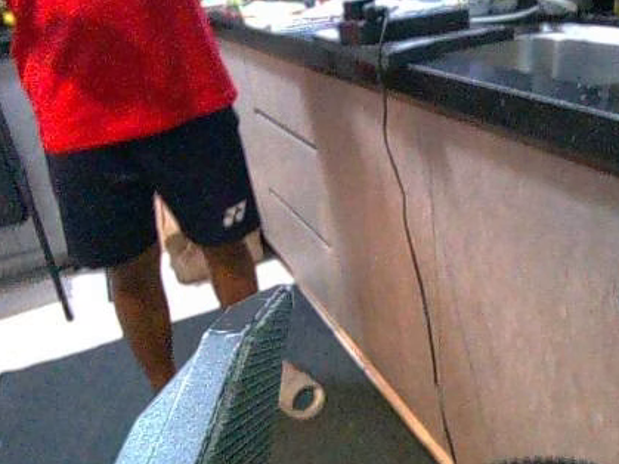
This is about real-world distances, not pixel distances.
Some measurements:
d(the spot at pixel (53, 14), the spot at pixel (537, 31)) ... 729 mm
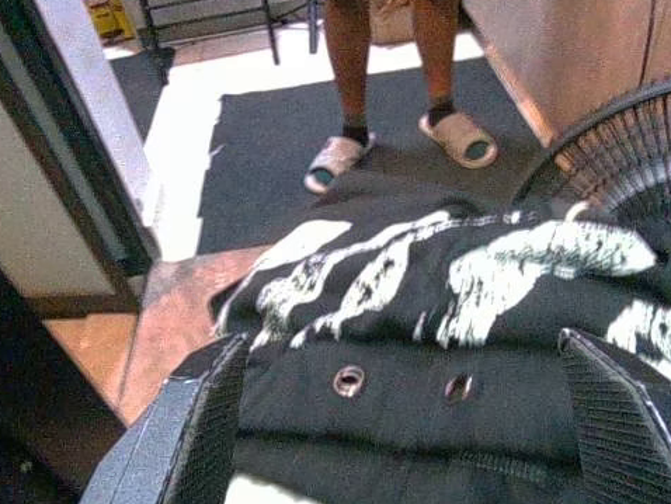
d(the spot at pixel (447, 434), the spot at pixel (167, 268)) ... 1080 mm
